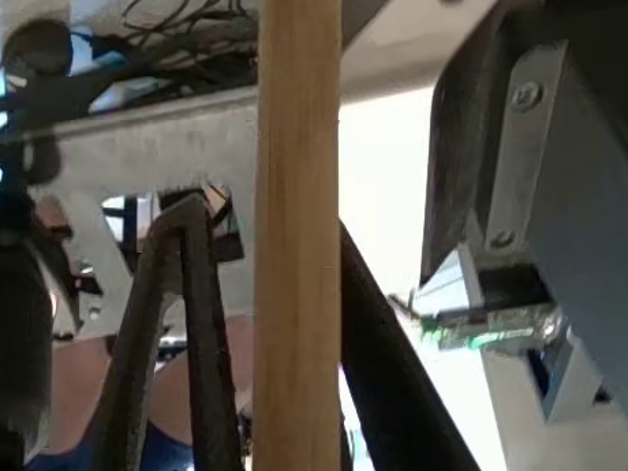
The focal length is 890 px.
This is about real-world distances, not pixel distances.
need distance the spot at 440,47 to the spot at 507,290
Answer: 18.2 centimeters
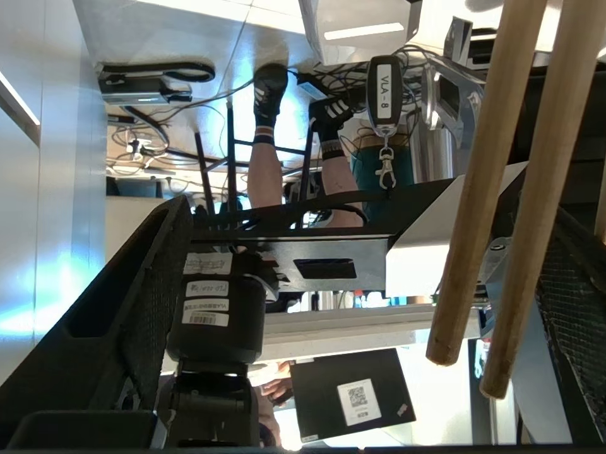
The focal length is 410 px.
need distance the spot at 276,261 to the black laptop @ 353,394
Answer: 79.0 centimeters
